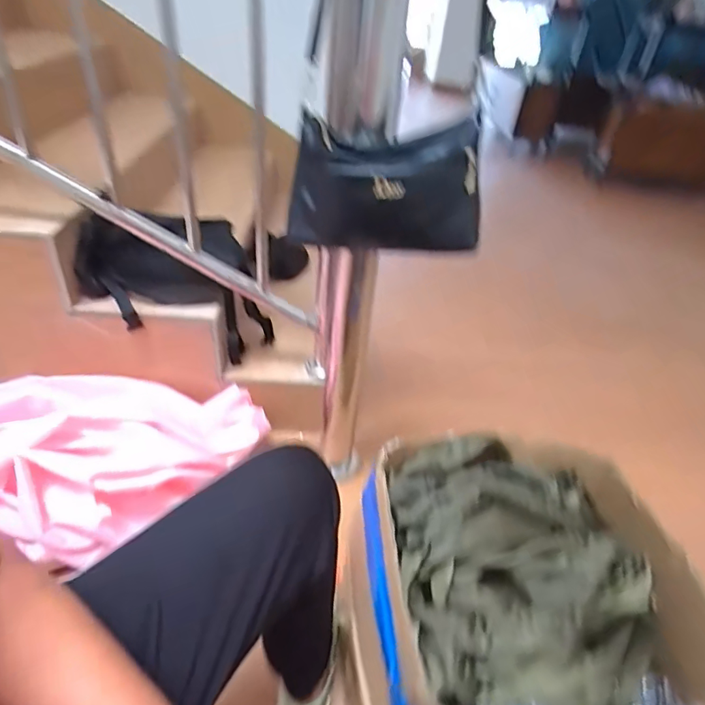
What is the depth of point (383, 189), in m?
0.597
